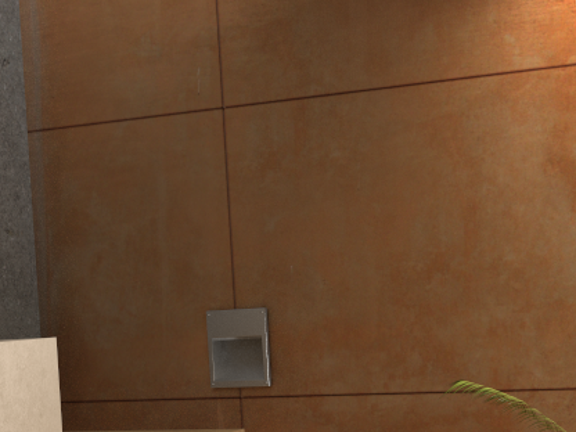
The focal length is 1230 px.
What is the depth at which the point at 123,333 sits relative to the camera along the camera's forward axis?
4.32 metres

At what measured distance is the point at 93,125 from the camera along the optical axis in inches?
173

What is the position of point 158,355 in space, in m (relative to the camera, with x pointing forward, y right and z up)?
(4.26, -0.45, -0.48)

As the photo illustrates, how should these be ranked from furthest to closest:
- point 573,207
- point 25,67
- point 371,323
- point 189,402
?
1. point 25,67
2. point 189,402
3. point 371,323
4. point 573,207

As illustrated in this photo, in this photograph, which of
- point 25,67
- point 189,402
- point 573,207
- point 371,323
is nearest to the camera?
point 573,207

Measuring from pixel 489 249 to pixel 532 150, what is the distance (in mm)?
330

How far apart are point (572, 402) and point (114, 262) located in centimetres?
168

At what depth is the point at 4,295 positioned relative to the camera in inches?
170

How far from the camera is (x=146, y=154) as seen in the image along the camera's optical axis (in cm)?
431

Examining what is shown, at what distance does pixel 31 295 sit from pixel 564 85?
2019 millimetres

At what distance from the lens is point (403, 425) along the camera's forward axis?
3.86m

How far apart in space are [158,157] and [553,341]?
1504 mm

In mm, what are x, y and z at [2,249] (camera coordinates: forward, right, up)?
(4330, -981, -122)

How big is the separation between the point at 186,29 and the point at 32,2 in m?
0.64

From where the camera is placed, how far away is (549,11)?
146 inches

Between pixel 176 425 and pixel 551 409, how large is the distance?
132 centimetres

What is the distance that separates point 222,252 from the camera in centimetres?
416

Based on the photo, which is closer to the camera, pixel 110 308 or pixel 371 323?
pixel 371 323

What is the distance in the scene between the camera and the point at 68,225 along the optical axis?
444 cm

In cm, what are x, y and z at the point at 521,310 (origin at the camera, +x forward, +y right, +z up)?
(371, 71, -29)

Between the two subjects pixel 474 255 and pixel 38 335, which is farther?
pixel 38 335

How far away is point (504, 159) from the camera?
3.75 metres
